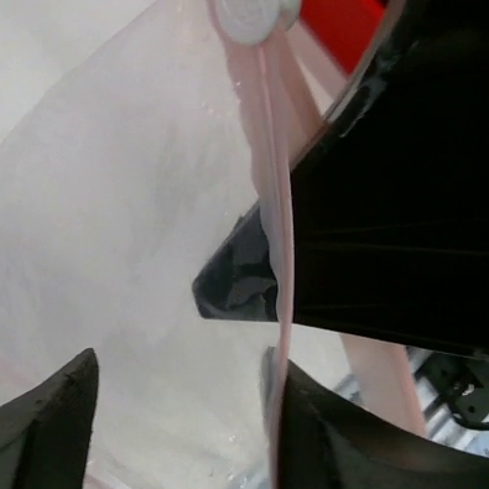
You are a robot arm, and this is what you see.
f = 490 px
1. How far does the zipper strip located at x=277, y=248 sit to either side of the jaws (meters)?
0.026m to the right
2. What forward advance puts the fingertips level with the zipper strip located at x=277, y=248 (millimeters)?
10mm
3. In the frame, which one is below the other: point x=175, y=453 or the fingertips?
point x=175, y=453
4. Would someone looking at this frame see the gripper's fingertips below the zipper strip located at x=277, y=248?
yes
